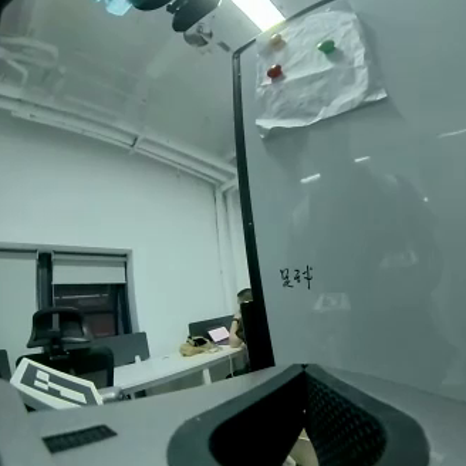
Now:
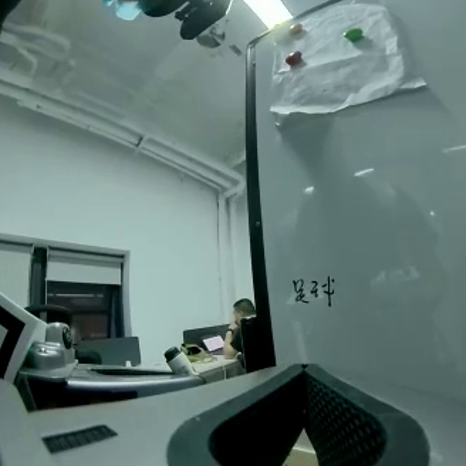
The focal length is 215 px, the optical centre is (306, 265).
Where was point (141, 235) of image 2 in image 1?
[141, 232]
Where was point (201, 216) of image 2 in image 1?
[199, 211]
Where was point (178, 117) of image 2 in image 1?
[171, 114]
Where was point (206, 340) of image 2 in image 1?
[211, 331]
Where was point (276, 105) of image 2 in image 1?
[260, 119]
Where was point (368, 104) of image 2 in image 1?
[338, 116]
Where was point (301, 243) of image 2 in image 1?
[285, 239]
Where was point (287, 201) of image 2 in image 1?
[273, 204]
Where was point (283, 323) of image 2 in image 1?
[274, 304]
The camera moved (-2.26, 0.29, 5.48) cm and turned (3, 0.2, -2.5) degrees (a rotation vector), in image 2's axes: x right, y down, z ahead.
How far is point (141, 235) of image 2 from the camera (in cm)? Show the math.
Same point in image 1: (141, 232)
Lens distortion: too large to triangulate
Depth by eye ≈ 178.0 cm
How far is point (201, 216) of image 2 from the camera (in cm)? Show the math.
Same point in image 1: (199, 211)
Lens distortion: too large to triangulate
Depth by eye ≈ 238.7 cm
